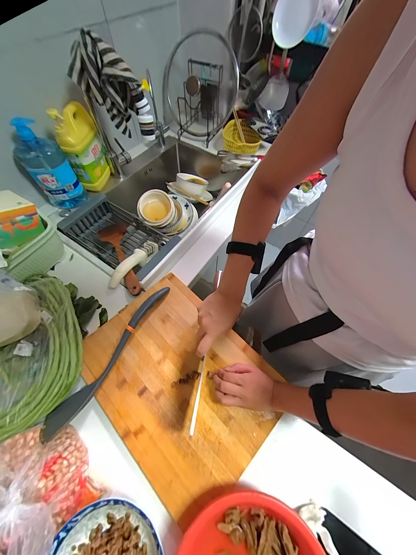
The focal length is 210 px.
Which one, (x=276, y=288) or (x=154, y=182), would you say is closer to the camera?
(x=276, y=288)

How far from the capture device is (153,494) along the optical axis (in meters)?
0.37

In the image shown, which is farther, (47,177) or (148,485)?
(47,177)

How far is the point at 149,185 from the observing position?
87.9 cm

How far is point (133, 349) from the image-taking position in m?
0.47

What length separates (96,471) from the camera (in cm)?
38.0

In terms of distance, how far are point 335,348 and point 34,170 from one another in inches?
33.27

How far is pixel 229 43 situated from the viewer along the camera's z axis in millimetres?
716

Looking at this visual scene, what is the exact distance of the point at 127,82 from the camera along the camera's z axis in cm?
50.8

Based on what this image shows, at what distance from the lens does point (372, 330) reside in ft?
0.87

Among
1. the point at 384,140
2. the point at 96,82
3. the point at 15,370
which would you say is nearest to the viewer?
the point at 384,140

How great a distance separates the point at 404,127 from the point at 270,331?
422 mm

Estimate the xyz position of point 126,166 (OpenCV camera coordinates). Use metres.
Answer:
(-0.313, -0.425, 0.785)

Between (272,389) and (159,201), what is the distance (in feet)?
2.25

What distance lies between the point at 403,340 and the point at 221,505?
35.8cm

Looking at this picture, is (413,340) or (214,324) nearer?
(413,340)

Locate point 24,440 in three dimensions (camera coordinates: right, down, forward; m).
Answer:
(-0.323, 0.287, 0.362)

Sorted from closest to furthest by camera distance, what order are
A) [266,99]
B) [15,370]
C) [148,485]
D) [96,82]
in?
[148,485] < [15,370] < [96,82] < [266,99]

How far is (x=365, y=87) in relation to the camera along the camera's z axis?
17.4 centimetres

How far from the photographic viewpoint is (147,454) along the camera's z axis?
0.38 meters

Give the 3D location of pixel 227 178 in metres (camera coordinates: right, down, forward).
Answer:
(0.093, -0.482, 1.002)

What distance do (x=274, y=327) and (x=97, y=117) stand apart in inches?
33.44

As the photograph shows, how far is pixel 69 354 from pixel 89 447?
0.592ft
